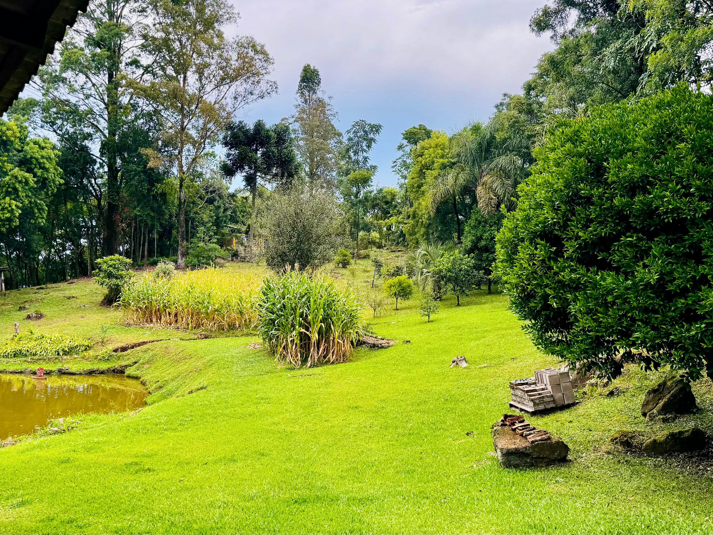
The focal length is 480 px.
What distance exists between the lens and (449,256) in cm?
1990

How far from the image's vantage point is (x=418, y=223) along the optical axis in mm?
27563

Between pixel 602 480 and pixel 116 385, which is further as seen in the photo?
pixel 116 385

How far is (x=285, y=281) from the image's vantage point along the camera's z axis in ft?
38.2

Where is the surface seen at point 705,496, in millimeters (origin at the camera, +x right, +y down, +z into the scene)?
(2712, 1782, 3812)

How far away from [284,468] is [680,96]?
5255 mm

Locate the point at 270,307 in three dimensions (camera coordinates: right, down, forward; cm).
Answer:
(-201, 92, 1117)

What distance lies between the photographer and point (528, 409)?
6.22 meters

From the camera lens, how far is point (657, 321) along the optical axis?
152 inches

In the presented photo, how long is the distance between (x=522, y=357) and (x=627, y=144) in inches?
208

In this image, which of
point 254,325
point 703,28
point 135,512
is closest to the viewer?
point 135,512

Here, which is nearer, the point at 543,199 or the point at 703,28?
the point at 543,199

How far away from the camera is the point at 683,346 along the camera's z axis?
3792mm

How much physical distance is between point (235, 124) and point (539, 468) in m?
30.7

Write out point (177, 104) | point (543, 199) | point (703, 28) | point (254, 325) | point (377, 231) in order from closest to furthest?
point (543, 199) < point (703, 28) < point (254, 325) < point (177, 104) < point (377, 231)

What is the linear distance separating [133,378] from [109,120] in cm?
2157

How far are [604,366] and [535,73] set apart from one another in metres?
23.4

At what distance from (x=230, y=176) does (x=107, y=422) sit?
26680mm

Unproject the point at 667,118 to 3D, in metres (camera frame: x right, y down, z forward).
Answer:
(2.66, -1.27, 4.18)

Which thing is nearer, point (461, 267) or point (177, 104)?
point (461, 267)

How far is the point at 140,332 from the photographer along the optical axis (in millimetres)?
15405

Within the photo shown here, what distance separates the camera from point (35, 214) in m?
22.3

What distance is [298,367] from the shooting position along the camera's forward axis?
34.1ft
